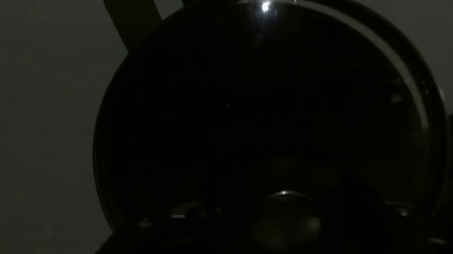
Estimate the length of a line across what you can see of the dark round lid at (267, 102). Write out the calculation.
Actual span ≈ 17.7 cm
Edge pixels: (100, 109), (439, 95)
Span in pixels = sqrt((439 - 100)^2 + (109 - 95)^2) = 339 px
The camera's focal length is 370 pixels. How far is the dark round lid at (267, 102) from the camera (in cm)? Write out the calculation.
Distance = focal length * actual span / span in pixels = 370 * 17.7 / 339 = 19.3 cm
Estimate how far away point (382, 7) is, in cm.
28.5
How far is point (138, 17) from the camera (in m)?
0.288
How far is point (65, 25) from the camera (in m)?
0.293
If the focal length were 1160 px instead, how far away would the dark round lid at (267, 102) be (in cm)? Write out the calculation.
Distance = focal length * actual span / span in pixels = 1160 * 17.7 / 339 = 60.6 cm
